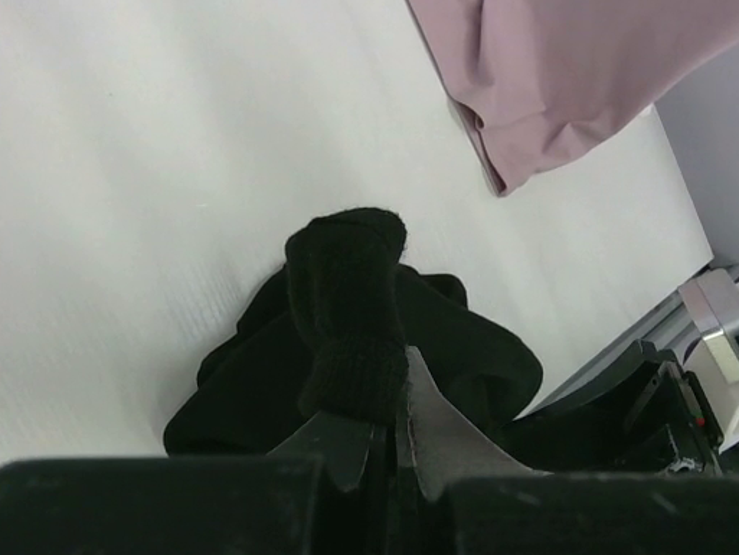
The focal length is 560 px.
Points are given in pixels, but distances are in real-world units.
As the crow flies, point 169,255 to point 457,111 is 266 mm.
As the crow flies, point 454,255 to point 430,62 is 162 mm.
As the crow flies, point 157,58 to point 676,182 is 558 mm.
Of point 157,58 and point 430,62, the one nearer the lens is point 157,58.
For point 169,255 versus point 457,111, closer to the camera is point 169,255.
